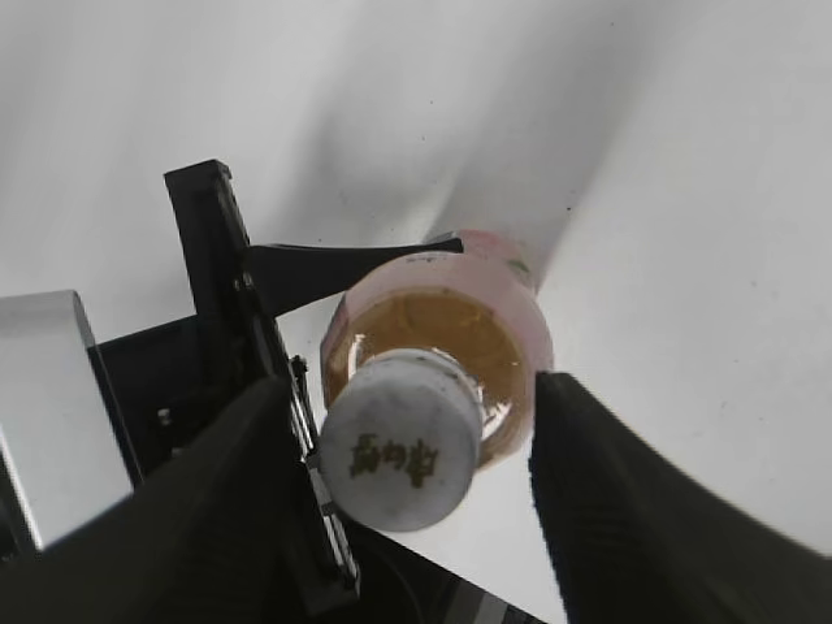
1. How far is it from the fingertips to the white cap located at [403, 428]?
0.006m
